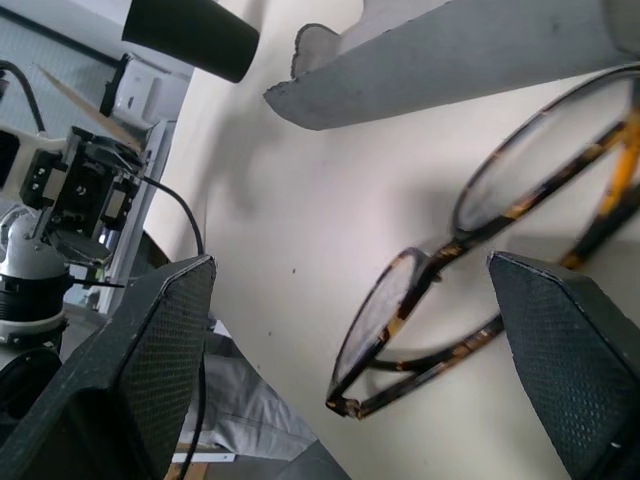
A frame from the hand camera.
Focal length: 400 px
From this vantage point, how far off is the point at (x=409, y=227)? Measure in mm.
146 mm
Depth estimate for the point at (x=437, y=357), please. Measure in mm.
122 mm
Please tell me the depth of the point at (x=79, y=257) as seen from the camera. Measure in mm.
222 mm
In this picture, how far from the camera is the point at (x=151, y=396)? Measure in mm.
65 mm
